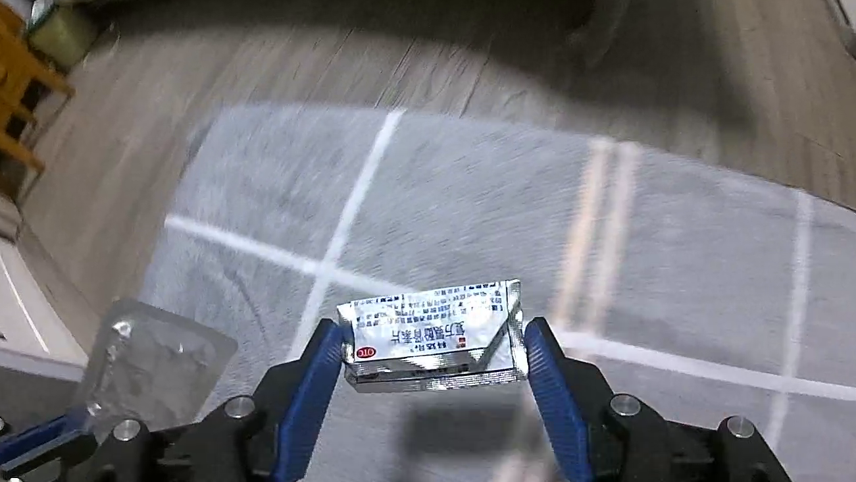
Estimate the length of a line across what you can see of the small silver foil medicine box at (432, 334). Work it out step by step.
Physical size ≈ 3.2 cm
Edges: (427, 291), (440, 389)
Size in pixels = √((440 - 427)² + (389 - 291)²) = 99 px
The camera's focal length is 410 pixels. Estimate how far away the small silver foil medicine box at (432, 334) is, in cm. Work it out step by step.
Distance from the camera = focal length × physical size / size in pixels = 410 × 3.2 / 99 = 13.3 cm
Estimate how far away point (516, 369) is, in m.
0.121
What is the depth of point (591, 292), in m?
0.176
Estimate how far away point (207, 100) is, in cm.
61.9
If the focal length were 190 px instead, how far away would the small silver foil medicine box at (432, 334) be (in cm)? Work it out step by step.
Distance from the camera = focal length × physical size / size in pixels = 190 × 3.2 / 99 = 6.1 cm
